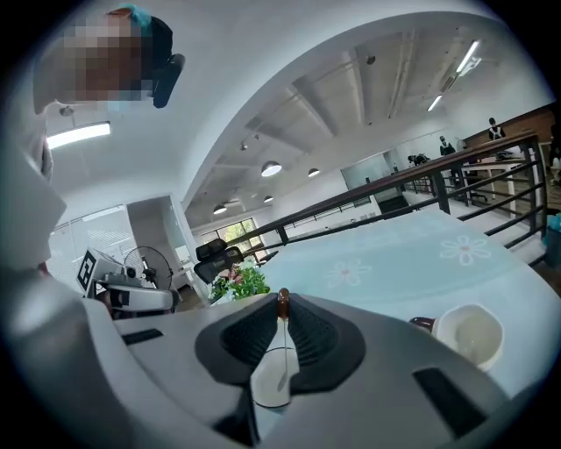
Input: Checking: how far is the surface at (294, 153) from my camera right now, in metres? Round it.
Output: The depth is 5.41m.
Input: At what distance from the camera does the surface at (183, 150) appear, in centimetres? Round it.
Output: 190cm or so.
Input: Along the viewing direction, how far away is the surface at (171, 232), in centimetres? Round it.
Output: Approximately 258cm.
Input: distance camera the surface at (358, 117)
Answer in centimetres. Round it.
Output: Somewhere near 418cm.
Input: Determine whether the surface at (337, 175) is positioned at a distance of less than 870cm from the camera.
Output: yes
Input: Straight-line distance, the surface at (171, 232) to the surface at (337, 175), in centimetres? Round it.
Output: Close to 686cm.
